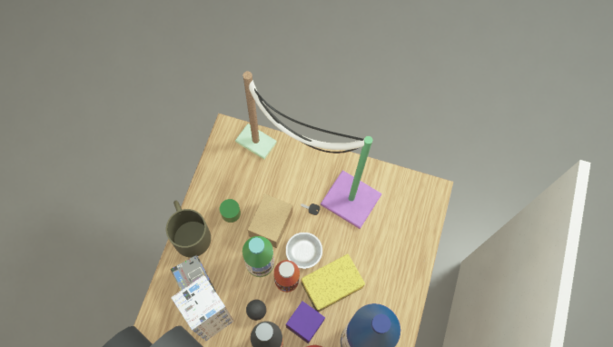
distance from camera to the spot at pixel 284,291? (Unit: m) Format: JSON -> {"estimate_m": 1.33}
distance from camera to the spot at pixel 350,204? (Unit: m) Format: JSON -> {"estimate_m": 1.40}
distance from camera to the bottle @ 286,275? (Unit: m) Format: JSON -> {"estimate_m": 1.24}
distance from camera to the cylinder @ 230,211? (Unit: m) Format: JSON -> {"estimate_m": 1.37}
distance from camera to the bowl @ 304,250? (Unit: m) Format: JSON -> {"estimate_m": 1.37}
